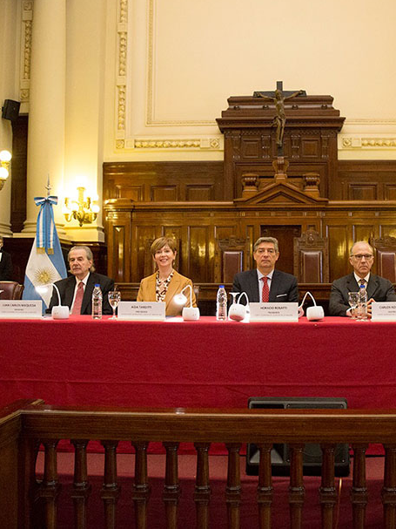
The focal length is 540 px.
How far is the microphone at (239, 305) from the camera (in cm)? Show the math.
Edges: (238, 292), (238, 321)
Actual span across the view ≈ 15.0 cm
Apparent span = 321 - 292 = 29 px
Depth = focal length × actual span / apparent span = 540 × 15.0 / 29 = 279.3 cm
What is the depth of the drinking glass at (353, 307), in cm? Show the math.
Edges: (354, 291), (352, 318)
Actual span across the view ≈ 15.9 cm
Apparent span = √((354 - 352)² + (318 - 291)²) = 27 px
Depth = focal length × actual span / apparent span = 540 × 15.9 / 27 = 318.0 cm
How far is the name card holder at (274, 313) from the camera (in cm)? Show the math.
Edges: (249, 312), (299, 312)
Actual span across the view ≈ 26.0 cm
Apparent span = 299 - 249 = 50 px
Depth = focal length × actual span / apparent span = 540 × 26.0 / 50 = 280.8 cm
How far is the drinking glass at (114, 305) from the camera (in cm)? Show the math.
Edges: (114, 290), (115, 318)
Actual span across the view ≈ 16.6 cm
Apparent span = √((115 - 114)² + (318 - 290)²) = 28 px
Depth = focal length × actual span / apparent span = 540 × 16.6 / 28 = 320.1 cm
